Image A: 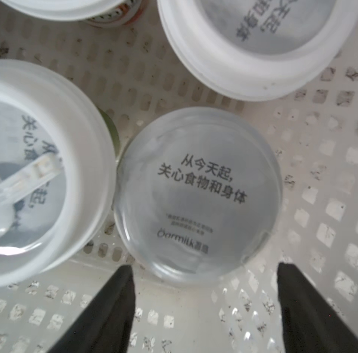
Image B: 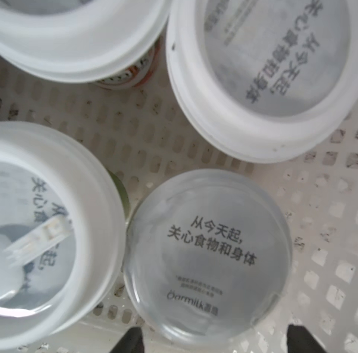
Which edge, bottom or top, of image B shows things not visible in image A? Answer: top
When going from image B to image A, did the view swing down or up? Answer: down
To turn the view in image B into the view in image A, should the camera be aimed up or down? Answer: down
